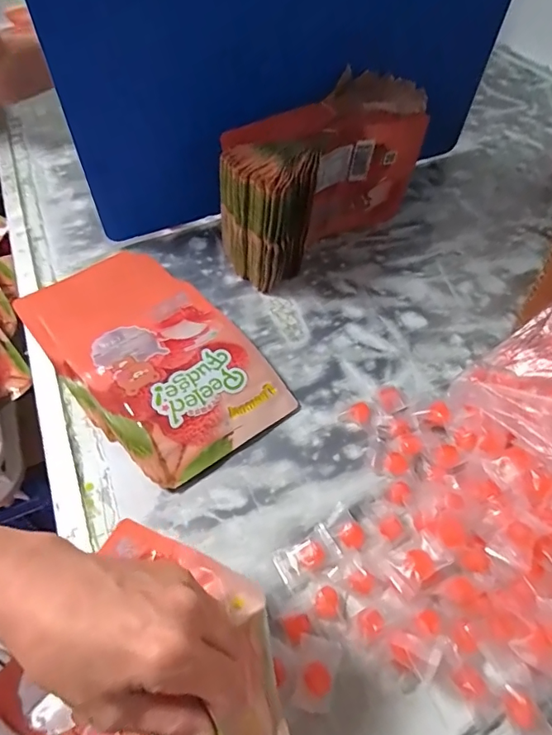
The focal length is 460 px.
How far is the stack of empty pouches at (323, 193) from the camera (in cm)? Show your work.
Edge pixels: (222, 228), (427, 101)
True span ≈ 31.5 cm
Span in pixels = √((427 − 222)² + (228 − 101)²) = 241 px
Distance = focal length × true span / span in pixels = 460 × 31.5 / 241 = 60.1 cm
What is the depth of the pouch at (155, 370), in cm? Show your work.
Edge pixels: (89, 266), (223, 458)
True span ≈ 26.4 cm
Span in pixels = √((223 − 89)² + (458 − 266)²) = 234 px
Distance = focal length × true span / span in pixels = 460 × 26.4 / 234 = 51.9 cm
